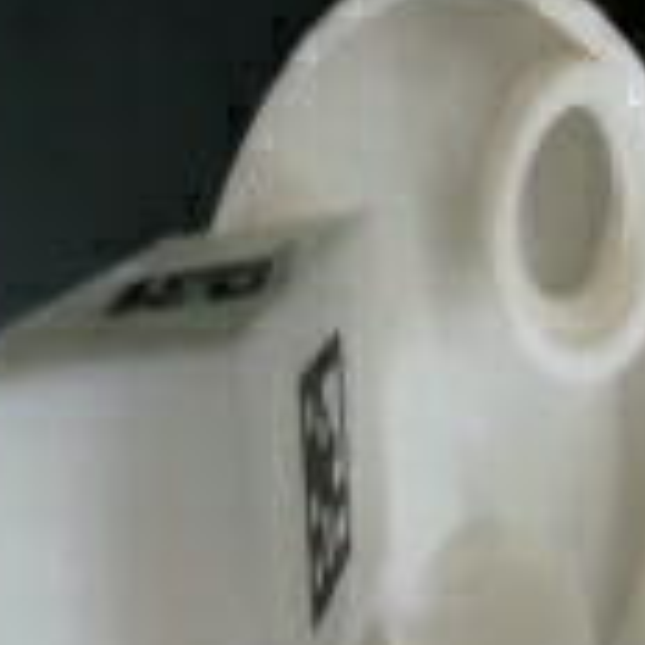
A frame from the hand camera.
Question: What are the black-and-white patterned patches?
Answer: Fiducial markers, such as ArUco tags

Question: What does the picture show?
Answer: It shows a white block-like part with two printed markers beside a larger rounded white piece that has a raised ring on it.

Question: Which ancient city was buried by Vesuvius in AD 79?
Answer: Pompeii

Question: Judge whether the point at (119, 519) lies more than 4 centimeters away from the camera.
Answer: Yep.

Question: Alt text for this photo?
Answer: Blurry close-up of white parts, one bearing black-and-white square-patterned markers, against a dark background.

